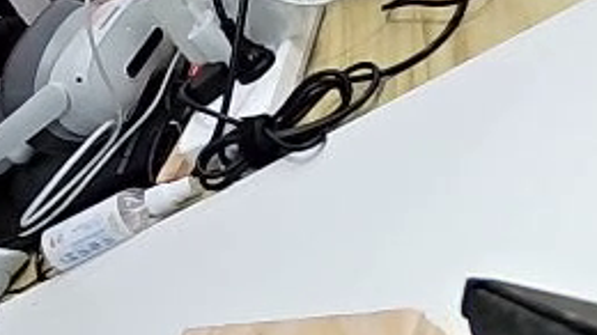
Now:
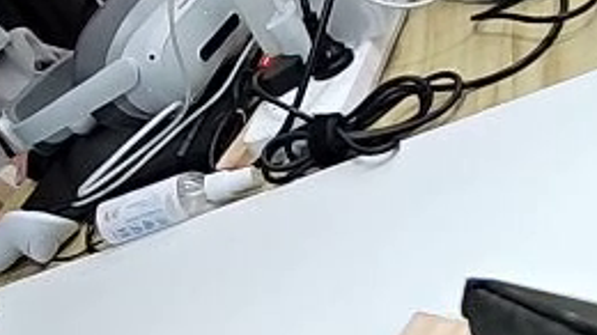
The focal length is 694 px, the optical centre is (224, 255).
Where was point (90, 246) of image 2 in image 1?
[41, 275]
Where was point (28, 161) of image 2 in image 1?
out of view
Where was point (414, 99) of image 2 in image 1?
[335, 92]
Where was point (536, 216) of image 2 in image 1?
[456, 192]
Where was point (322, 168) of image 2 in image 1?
[256, 170]
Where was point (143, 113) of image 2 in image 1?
[77, 136]
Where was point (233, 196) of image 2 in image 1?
[174, 207]
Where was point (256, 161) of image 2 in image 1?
[192, 171]
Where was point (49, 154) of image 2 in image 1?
out of view
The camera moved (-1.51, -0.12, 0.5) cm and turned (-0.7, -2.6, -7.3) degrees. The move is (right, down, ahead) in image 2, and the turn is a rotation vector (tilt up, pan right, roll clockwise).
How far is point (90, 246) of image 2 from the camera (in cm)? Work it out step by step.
Same point in image 1: (41, 275)
Lens distortion: small
Corrected for the turn = (41, 275) rotated by (0.7, 2.6, 7.3) degrees = (74, 245)
Disparity in x = 74 - 90 = -16 px
Pixels from centre = 74 - 224 = -150 px
Depth = (focal length × move right - pixels from centre × move ahead) / disparity = (694 × (-1.51) - (-150) × 0.5) / (-16) = (-1047.94 - (-75)) / (-16) = -972.94 / (-16) = 60.8 cm
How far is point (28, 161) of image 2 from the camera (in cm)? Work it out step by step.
Same point in image 1: out of view, so can't triangulate
Estimated depth ≈ 88.2 cm
